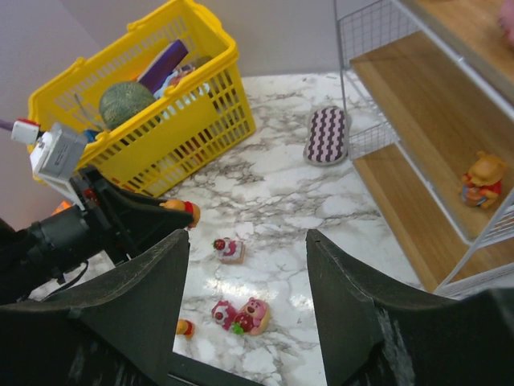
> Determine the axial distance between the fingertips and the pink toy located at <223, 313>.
4.2 in
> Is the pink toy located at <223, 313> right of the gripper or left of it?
left
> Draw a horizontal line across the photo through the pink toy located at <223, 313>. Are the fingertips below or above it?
above
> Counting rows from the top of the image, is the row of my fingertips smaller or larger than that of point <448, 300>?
smaller
